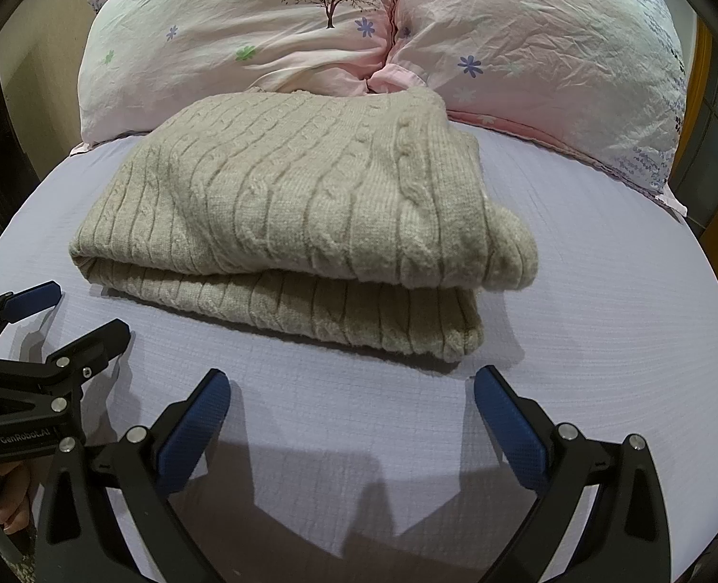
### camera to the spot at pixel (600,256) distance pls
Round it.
approximately 15 centimetres

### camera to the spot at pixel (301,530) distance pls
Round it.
approximately 7 centimetres

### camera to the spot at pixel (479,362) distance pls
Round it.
approximately 11 centimetres

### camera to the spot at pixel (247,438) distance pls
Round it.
approximately 9 centimetres

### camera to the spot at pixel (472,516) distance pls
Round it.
approximately 7 centimetres

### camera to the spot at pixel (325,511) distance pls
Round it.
approximately 7 centimetres

